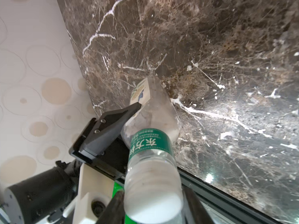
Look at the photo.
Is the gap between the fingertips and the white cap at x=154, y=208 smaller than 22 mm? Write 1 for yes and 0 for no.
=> 1
